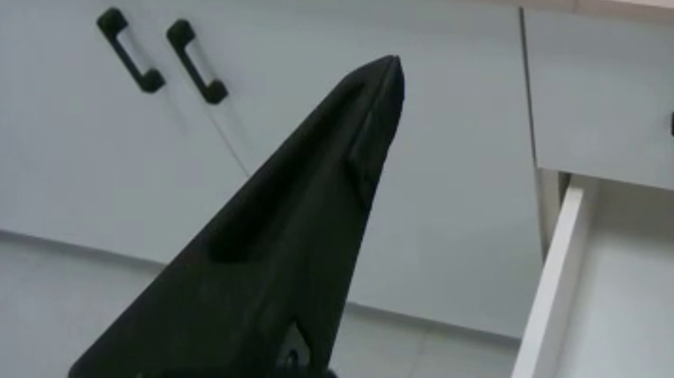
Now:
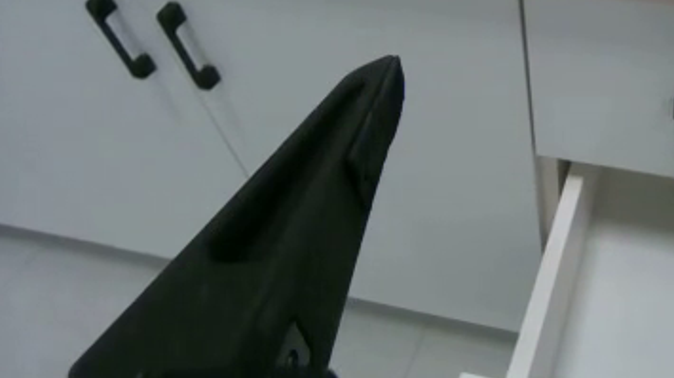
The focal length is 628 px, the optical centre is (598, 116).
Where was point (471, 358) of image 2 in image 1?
[474, 363]
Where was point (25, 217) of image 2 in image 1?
[33, 224]
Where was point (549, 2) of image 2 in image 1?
[550, 23]
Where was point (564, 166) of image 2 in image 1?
[565, 178]
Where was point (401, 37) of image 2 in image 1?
[403, 48]
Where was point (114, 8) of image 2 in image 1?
[125, 25]
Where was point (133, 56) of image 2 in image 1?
[143, 71]
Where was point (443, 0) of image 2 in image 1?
[446, 20]
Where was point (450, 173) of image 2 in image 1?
[453, 185]
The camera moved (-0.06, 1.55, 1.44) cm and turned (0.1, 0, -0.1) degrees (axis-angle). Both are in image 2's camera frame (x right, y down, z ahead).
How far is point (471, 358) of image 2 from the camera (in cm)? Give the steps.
In image 1: (474, 363)
Lens distortion: small
Without the rotation = (474, 363) rotated by (-0.1, 0, 0.1) degrees = (473, 364)
Disparity in y = 364 - 358 = 6 px, too small to triangulate
Estimated depth: about 99.5 cm
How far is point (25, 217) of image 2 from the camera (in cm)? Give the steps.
In image 1: (33, 224)
Lens distortion: small
Without the rotation = (33, 224) rotated by (-0.1, 0, 0.1) degrees = (33, 224)
Disparity in x = 33 - 25 = 8 px, too small to triangulate
Estimated depth: about 100.7 cm
